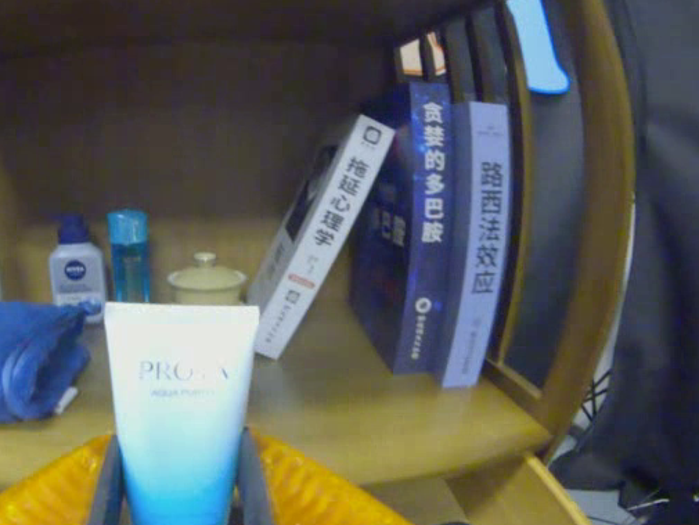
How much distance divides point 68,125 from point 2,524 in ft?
1.71

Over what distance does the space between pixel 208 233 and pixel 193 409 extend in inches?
17.62

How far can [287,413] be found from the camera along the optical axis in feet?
1.05

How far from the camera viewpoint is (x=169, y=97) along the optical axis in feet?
1.55

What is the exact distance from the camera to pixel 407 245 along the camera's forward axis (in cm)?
37.4

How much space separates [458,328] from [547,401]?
0.332 ft

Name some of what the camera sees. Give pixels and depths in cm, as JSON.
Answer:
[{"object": "countertop", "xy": [392, 428], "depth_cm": 31.1}, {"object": "tube", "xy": [179, 428], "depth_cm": 10.6}]

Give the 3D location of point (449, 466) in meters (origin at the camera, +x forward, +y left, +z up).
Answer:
(0.270, -0.078, -0.148)

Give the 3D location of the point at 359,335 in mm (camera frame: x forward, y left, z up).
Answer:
(478, -13, -88)

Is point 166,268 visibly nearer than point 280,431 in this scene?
No

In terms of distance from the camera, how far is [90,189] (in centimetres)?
46.4

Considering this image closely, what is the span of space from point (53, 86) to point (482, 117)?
471 mm

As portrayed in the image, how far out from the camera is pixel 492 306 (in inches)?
14.05

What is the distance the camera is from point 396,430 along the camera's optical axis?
12.15 inches

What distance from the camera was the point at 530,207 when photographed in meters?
0.35

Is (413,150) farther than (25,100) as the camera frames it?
No

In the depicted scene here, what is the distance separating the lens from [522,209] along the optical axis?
0.35 metres

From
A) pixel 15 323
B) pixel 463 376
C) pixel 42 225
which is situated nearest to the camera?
pixel 15 323
